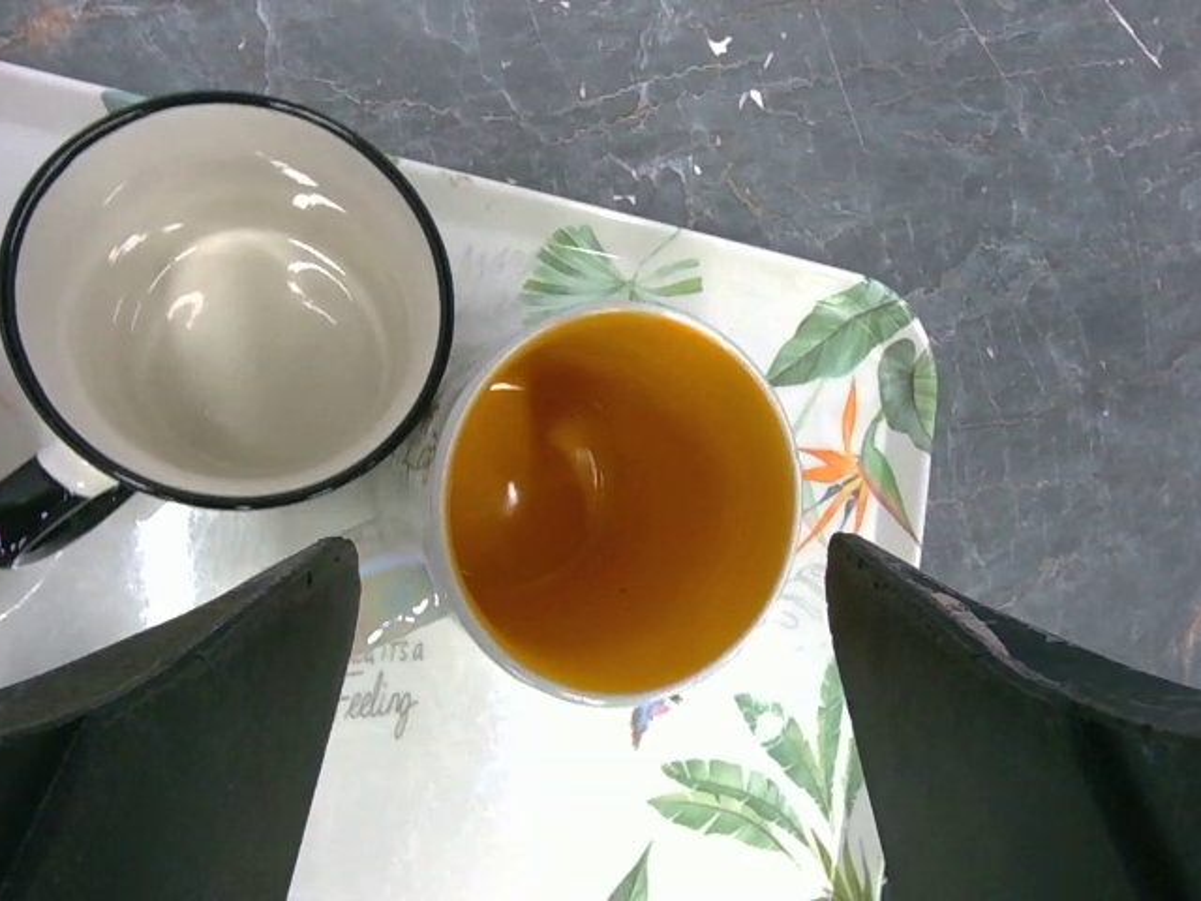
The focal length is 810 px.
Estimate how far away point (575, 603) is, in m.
0.25
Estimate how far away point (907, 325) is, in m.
0.34
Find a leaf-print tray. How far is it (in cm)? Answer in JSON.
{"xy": [513, 808], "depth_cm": 29.1}
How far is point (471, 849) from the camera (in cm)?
28.6
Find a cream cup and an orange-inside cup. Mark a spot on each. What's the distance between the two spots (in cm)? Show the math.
Cream cup: at (228, 299), depth ≈ 25.6 cm
Orange-inside cup: at (616, 498), depth ≈ 27.5 cm
Gap in the image plane ≈ 13.9 cm
Depth gap = 27.5 - 25.6 = 1.9 cm
Distance = sqrt(gap in the image plane^2 + depth gap^2) = sqrt(13.9^2 + 1.9^2) = 14.0 cm
